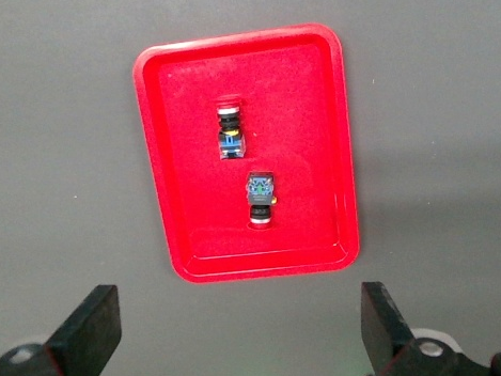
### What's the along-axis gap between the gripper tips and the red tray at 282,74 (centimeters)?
Looks like 39.2 centimeters.

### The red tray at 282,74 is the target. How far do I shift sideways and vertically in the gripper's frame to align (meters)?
The gripper should go 0.028 meters to the right and 0.133 meters up.

